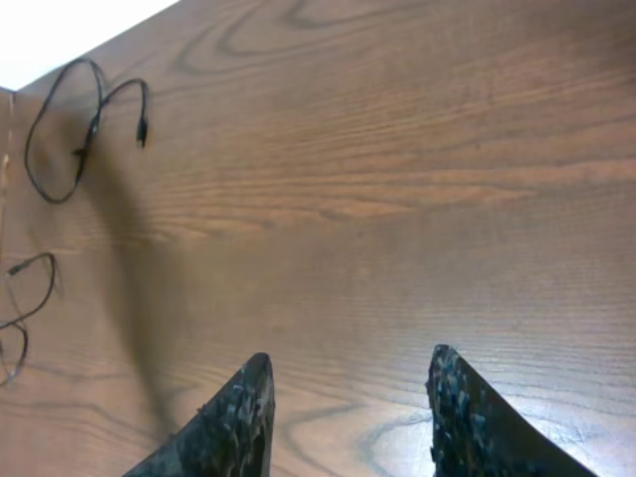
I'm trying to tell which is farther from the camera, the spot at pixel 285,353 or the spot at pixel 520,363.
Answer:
The spot at pixel 285,353.
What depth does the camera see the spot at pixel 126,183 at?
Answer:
Approximately 65.1 centimetres.
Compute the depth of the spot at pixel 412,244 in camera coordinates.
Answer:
Approximately 39.1 centimetres.
